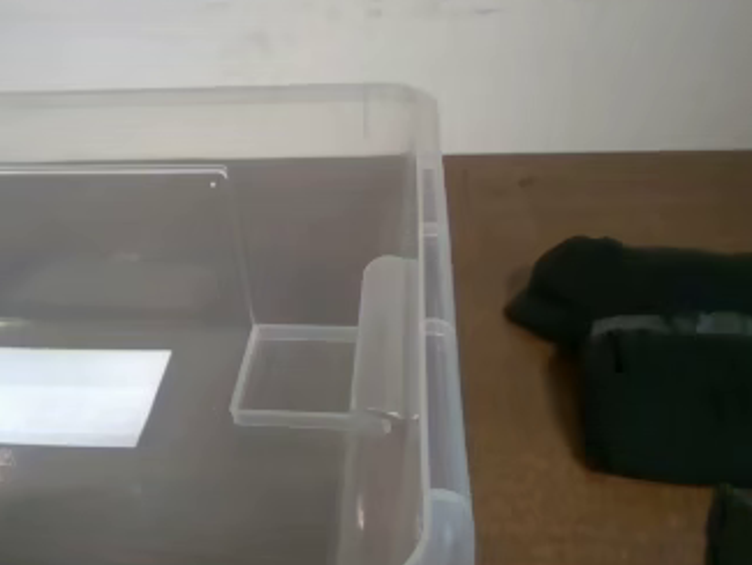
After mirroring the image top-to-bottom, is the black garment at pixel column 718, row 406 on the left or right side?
right
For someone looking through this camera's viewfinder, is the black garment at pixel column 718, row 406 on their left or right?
right
